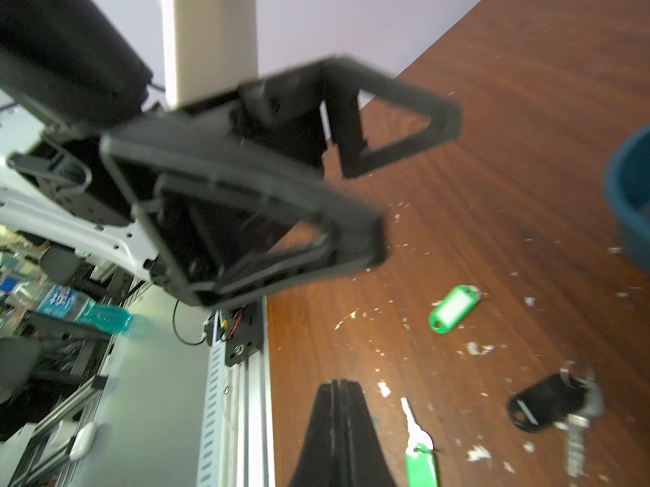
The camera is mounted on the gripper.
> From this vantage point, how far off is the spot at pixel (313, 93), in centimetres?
The range from the camera to the spot at pixel (313, 93) is 15.0cm.
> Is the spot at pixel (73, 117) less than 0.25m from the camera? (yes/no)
Yes.
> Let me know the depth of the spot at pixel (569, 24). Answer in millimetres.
The z-distance from the camera to the spot at pixel (569, 24) is 336mm.
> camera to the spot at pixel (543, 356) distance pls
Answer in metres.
Looking through the camera, the spot at pixel (543, 356) is about 0.196m away.
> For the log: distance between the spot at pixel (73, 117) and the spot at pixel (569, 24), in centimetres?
distance from the spot at pixel (73, 117) to the spot at pixel (569, 24) is roughly 51.1cm
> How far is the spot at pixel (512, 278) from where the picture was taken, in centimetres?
In this image, the depth of the spot at pixel (512, 278) is roughly 23.4cm.
